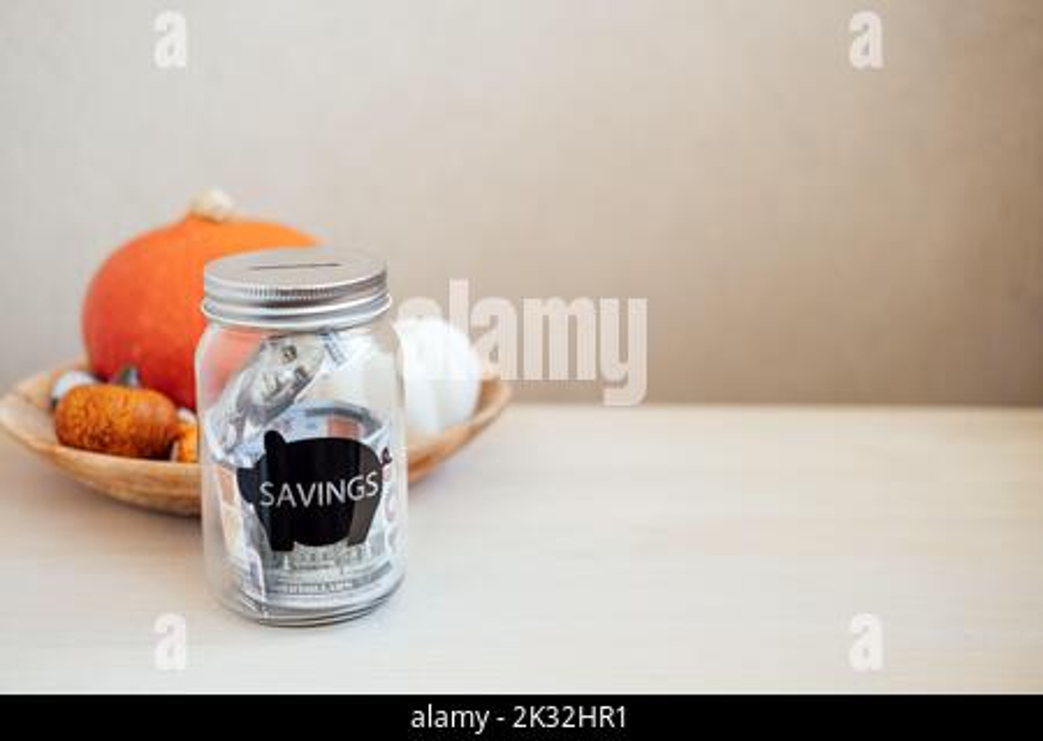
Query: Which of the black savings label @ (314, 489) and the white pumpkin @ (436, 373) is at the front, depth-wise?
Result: The black savings label
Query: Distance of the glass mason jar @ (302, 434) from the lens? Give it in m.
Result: Approx. 0.776m
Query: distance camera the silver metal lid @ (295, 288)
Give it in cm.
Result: Approx. 76.3cm
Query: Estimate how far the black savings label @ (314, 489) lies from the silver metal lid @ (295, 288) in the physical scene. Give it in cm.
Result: Approx. 7.8cm
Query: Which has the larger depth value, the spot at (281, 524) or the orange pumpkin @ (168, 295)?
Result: The orange pumpkin @ (168, 295)
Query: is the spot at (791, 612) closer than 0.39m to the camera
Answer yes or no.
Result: No
